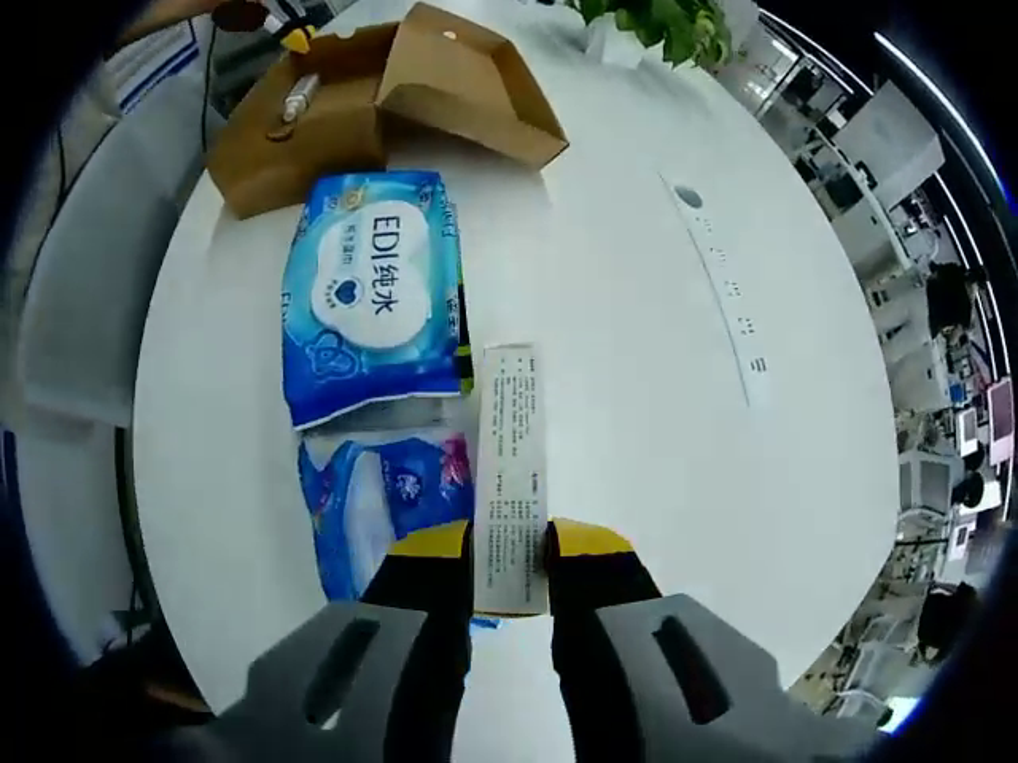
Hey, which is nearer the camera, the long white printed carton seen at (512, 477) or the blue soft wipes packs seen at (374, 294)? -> long white printed carton
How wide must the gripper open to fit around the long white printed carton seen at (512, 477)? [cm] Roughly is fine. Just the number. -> 3
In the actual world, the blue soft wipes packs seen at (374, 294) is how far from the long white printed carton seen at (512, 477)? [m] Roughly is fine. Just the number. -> 0.13
